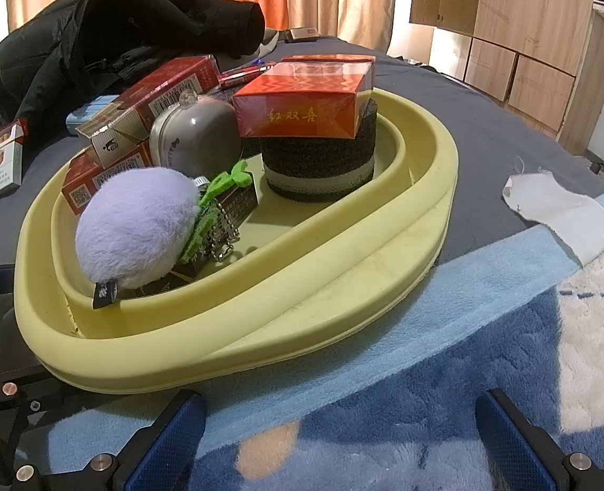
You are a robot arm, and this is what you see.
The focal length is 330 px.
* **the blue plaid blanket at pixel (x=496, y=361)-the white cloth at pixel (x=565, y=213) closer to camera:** blue plaid blanket
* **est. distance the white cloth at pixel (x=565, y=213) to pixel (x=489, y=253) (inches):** 3
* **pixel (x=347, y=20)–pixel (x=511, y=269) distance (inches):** 72
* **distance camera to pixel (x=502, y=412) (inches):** 3
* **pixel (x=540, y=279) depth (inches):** 4
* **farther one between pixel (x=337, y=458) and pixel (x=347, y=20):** pixel (x=347, y=20)
